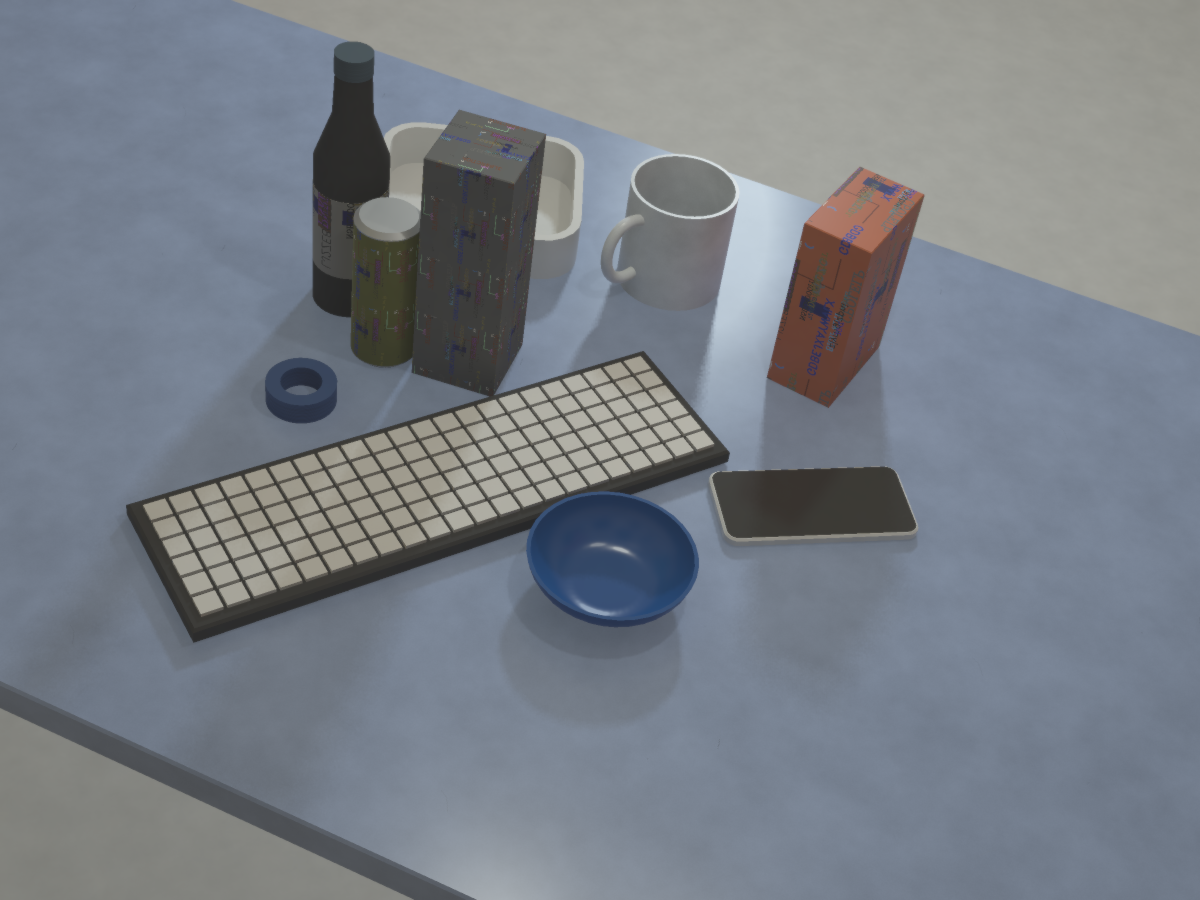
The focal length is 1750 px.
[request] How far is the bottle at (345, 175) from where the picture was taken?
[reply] roughly 1.34 meters
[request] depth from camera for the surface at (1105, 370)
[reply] roughly 1.50 meters
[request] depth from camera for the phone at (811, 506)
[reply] roughly 1.33 meters
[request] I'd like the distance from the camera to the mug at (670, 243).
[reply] roughly 1.45 meters
